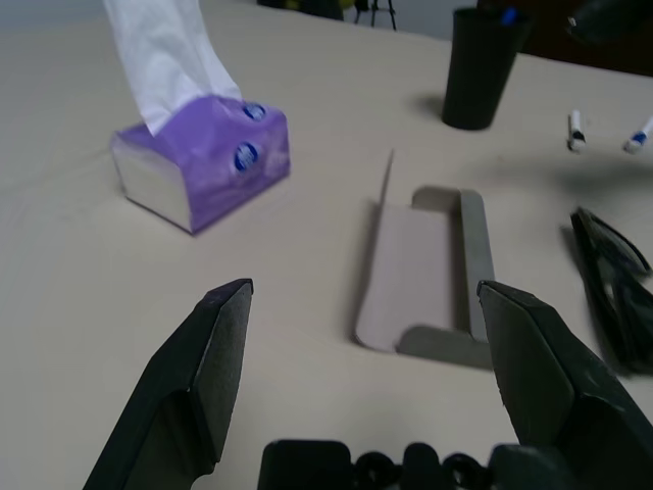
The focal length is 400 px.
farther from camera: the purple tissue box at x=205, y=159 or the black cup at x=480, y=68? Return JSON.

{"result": "black cup"}

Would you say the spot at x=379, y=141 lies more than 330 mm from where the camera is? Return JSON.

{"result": true}

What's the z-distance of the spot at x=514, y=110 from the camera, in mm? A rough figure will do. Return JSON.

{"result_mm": 524}

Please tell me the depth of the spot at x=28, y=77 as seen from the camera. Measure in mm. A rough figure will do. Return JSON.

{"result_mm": 592}

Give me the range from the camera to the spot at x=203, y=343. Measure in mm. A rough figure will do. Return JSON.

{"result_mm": 85}

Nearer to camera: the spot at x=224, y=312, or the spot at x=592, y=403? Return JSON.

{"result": "spot at x=592, y=403"}

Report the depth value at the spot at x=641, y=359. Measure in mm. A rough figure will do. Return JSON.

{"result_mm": 220}

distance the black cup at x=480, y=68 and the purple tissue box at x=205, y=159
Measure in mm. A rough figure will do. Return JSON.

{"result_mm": 307}

